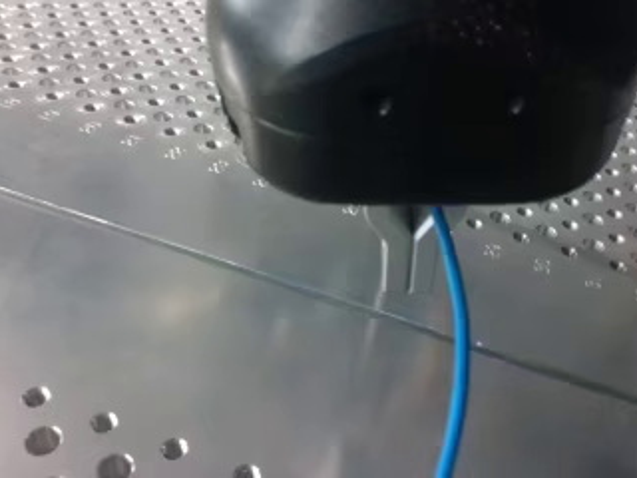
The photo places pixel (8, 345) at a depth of 177 mm.
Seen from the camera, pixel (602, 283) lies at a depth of 230 mm.
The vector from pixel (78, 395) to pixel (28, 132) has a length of 142 mm.
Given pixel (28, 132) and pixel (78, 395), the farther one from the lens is pixel (28, 132).
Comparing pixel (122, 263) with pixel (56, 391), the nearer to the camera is pixel (56, 391).
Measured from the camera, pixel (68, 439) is 155 mm away.
